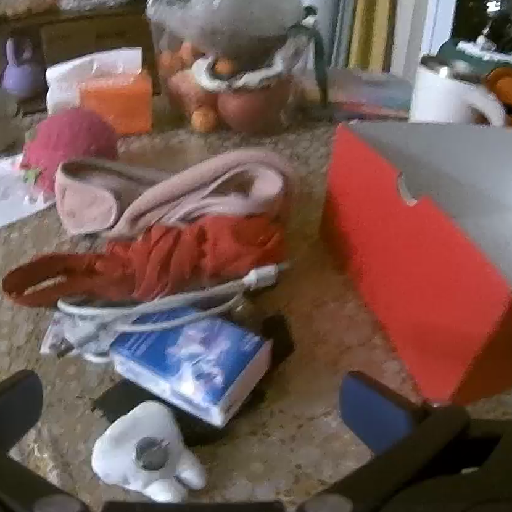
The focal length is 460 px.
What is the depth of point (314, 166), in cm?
51.8
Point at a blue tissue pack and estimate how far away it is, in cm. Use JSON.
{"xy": [203, 366], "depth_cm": 23.2}
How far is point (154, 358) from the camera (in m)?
0.24
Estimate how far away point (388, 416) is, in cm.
10.1
